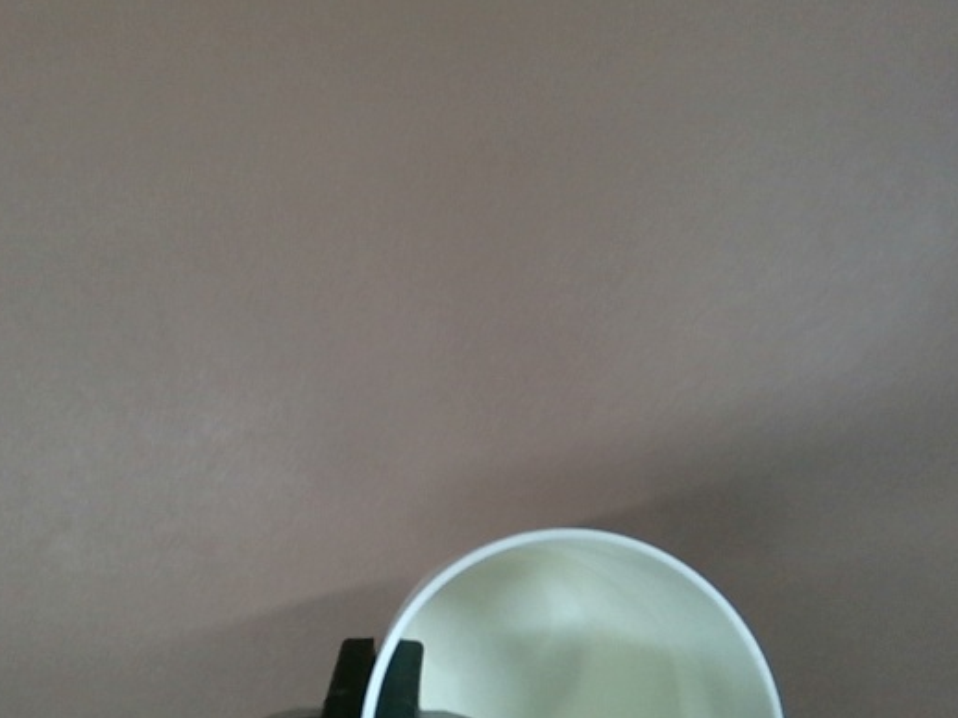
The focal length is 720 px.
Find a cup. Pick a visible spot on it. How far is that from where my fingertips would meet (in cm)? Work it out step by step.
Where the fingertips would meet: pixel (378, 708), depth ≈ 16.4 cm
Cup: pixel (579, 637), depth ≈ 19.3 cm
Ahead = object depth − fingertip depth = 19.3 − 16.4 = 2.9 cm
Right of the fingertips ≈ 5.2 cm
Down from the fingertips ≈ -0.8 cm
Straight-line distance = √(ahead² + right² + down²) = √(2.9² + 5.2² + (-0.8)²) = 6.0 cm
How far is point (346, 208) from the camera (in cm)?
26.8
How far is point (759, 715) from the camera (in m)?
0.144
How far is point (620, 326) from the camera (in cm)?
26.3
